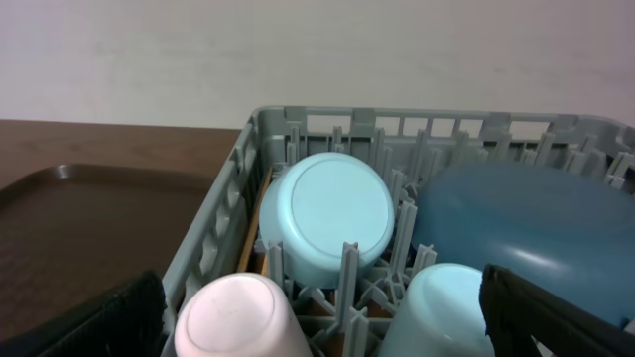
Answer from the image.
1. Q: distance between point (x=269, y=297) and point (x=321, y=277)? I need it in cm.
That's roughly 8.7 centimetres.
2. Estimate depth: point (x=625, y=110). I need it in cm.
It's roughly 55.9 centimetres from the lens.
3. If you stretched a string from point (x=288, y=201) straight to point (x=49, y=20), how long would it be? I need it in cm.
approx 61.3 centimetres
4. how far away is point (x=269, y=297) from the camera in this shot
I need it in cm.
It's roughly 16.2 centimetres from the lens.
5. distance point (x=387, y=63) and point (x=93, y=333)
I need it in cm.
55.9 centimetres
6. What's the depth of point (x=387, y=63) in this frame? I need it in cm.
Somewhere near 55.0 centimetres.
